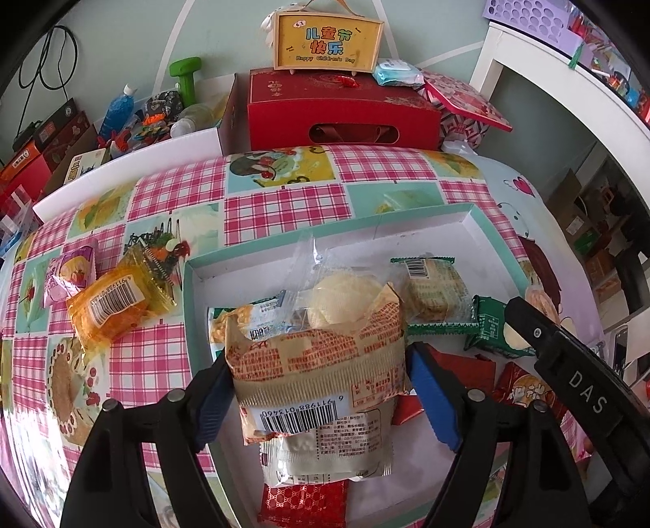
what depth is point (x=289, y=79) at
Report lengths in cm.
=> Roughly 34.9 cm from the viewpoint.
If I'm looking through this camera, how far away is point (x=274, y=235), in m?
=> Roughly 0.192 m.
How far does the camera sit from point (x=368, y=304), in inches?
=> Depth: 6.1 in.
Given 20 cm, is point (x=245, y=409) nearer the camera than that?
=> yes
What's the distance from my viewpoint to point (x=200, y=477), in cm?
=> The depth is 3.9 cm.
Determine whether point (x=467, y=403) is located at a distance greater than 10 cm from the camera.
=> no
